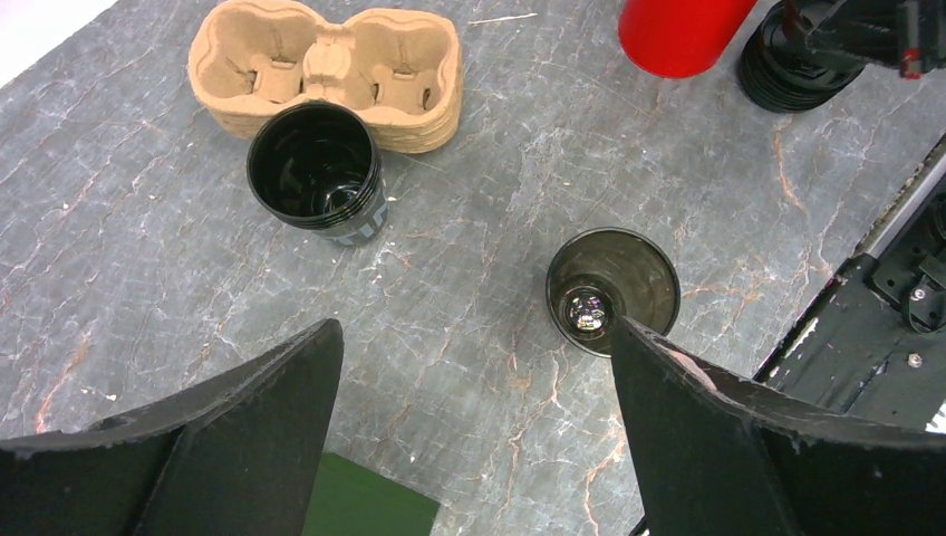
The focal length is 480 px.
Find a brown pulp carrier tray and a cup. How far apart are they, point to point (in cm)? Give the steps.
Brown pulp carrier tray: at (273, 58), depth ≈ 42.6 cm
Cup: at (314, 161), depth ≈ 38.3 cm
Gap across the image ≈ 11.4 cm
Depth gap = 42.6 − 38.3 = 4.3 cm
Total distance = √(gap across the image² + depth gap²) = √(11.4² + 4.3²) = 12.2 cm
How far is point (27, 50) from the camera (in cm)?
48.3
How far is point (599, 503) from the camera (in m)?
0.373
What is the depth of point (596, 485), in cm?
37.6
